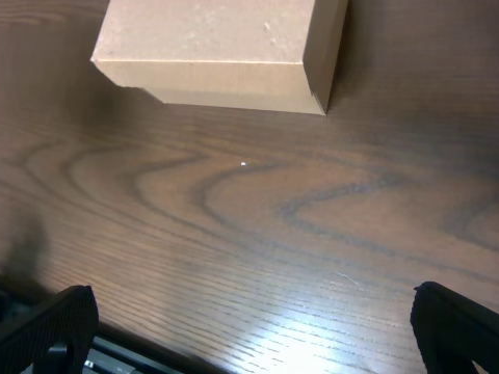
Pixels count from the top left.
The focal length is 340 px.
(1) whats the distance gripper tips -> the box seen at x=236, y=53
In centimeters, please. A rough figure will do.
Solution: 20 cm
